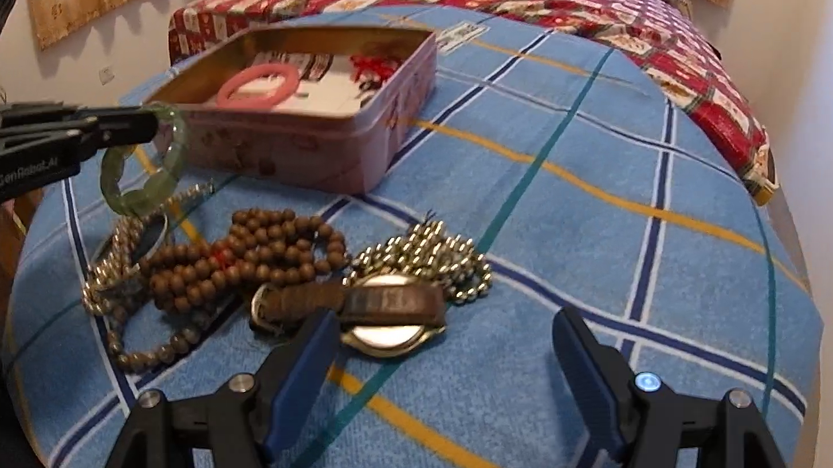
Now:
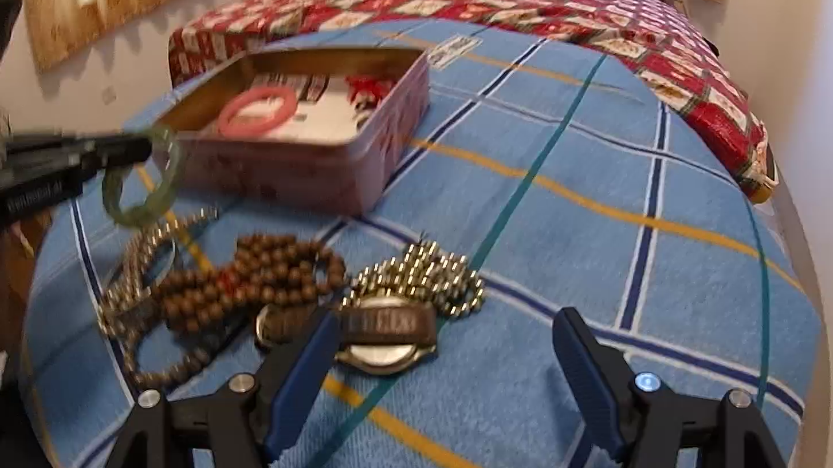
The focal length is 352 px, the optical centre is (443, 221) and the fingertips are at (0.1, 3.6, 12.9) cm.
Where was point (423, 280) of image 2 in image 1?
[429, 260]
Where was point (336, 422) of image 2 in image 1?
[332, 410]
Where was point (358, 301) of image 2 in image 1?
[360, 281]
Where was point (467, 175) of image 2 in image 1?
[474, 158]
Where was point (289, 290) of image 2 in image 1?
[286, 268]
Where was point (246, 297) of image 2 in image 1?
[239, 274]
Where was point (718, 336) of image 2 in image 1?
[727, 331]
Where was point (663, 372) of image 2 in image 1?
[673, 365]
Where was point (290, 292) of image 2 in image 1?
[287, 270]
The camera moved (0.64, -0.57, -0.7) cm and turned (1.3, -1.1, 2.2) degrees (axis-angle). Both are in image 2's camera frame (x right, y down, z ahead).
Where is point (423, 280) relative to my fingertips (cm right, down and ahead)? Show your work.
Same point in image 1: (429, 260)
Lens distortion: small
With the camera's turn undone = (429, 260) rotated by (-1.3, 1.1, -2.2) degrees = (437, 268)
Disparity in x = 437 − 423 = 14 px
Pixels from centre = 437 − 443 = -6 px
Depth = (focal length × move right − pixels from centre × move ahead) / disparity = (352 × 0.64 − (-6) × (-0.7)) / 14 = (225.28 − 4.2) / 14 = 221.08 / 14 = 15.8 cm
Right of the camera = (x − centre x) × depth / focal length = (423 − 443) × 15.8 / 352 = -0.9 cm
Down from the camera = (y − centre y) × depth / focal length = (280 − 221) × 15.8 / 352 = 2.6 cm
Offset = (right, down, depth) − fingertips = (-0.9, 2.6, 15.8) − (0.1, 3.6, 12.9) = (-1.0, -1.0, 2.9) cm
If I closed now, would that point be between the fingertips? no
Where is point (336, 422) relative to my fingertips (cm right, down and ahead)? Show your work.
Same point in image 1: (332, 410)
Lens distortion: too large to triangulate
Depth ≈ 11.4 cm
Right of the camera ≈ -4.1 cm
Down from the camera ≈ 7.7 cm
Offset = (right, down, depth) − fingertips = (-4.1, 7.7, 11.4) − (0.1, 3.6, 12.9) = (-4.2, 4.1, -1.5) cm
If I closed now, would that point be between the fingertips? no
